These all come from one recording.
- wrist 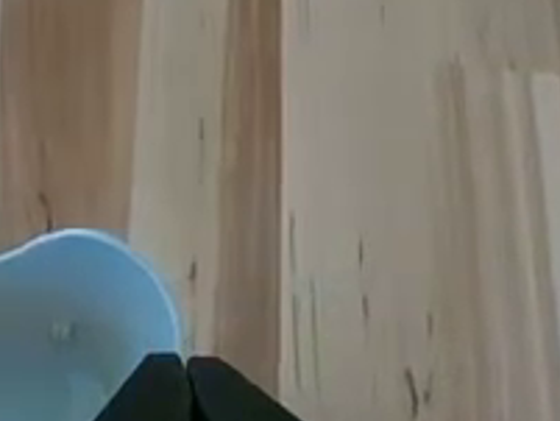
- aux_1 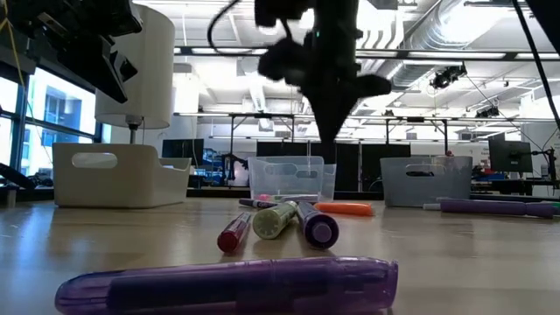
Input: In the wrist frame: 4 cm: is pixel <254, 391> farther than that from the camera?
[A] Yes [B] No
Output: [A] Yes
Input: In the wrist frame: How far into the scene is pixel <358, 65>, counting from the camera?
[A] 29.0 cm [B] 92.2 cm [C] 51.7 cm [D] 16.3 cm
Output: [A] 29.0 cm
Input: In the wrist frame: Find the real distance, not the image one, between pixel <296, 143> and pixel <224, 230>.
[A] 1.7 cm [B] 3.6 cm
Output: [B] 3.6 cm
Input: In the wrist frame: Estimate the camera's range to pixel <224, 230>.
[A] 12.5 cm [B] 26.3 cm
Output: [B] 26.3 cm
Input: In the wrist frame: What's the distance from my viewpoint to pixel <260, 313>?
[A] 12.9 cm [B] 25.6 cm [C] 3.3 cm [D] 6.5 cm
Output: [B] 25.6 cm
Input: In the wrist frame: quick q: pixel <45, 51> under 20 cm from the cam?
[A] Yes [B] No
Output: [B] No
